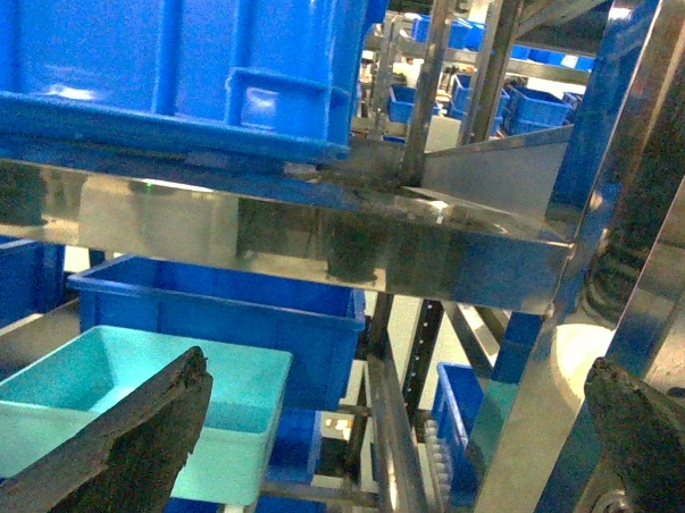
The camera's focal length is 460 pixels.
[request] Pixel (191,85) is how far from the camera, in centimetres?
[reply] About 20.0 cm
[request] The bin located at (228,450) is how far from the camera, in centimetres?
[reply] About 50.8 cm
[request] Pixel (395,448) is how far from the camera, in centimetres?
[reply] About 64.9 cm
